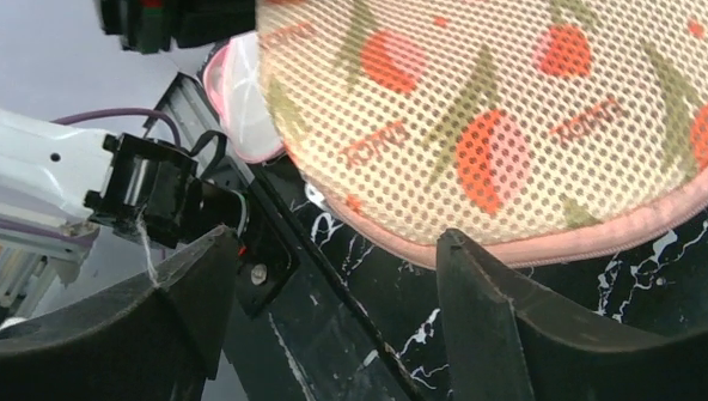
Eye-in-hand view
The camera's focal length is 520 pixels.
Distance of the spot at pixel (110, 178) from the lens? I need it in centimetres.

39.7

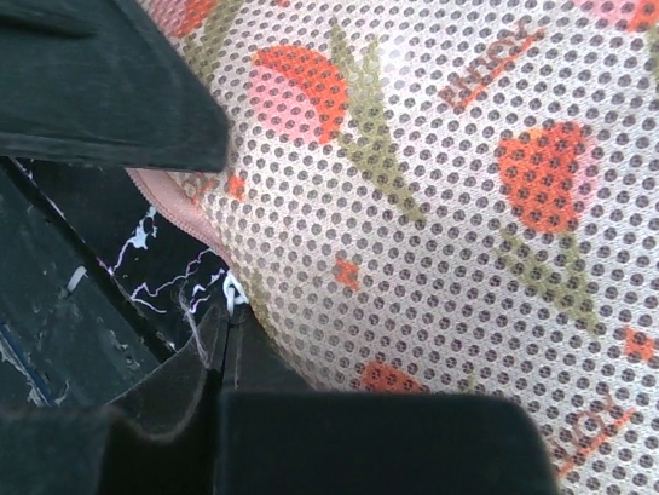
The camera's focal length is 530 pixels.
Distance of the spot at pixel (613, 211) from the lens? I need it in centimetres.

10.9

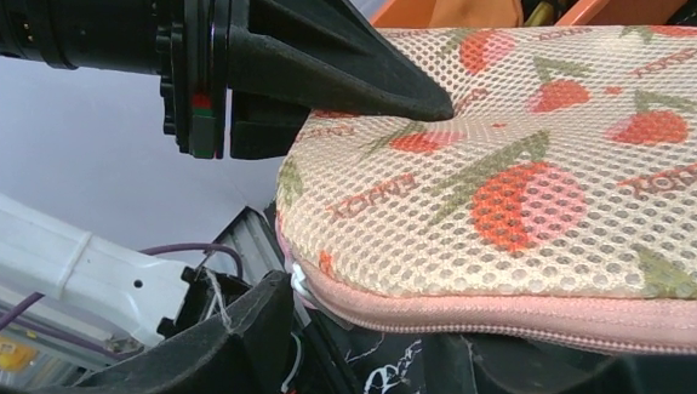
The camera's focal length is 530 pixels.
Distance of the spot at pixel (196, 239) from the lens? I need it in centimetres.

77.0

